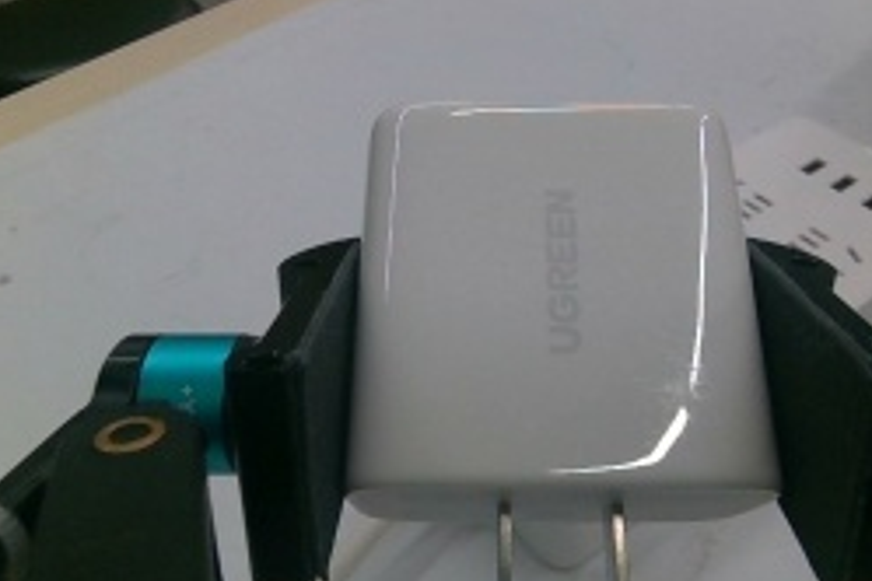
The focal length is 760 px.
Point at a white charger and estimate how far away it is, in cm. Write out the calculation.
Location: (558, 397)
Edge pixels: (358, 379), (761, 379)
Apparent span = 761 - 358 = 403 px
Real span: about 4.9 cm
Depth = focal length * real span / apparent span = 760 * 4.9 / 403 = 9.2 cm
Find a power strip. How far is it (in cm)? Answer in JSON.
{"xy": [838, 204], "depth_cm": 29.1}
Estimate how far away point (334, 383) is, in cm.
8.6
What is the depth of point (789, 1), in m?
0.515
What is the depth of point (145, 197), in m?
0.339
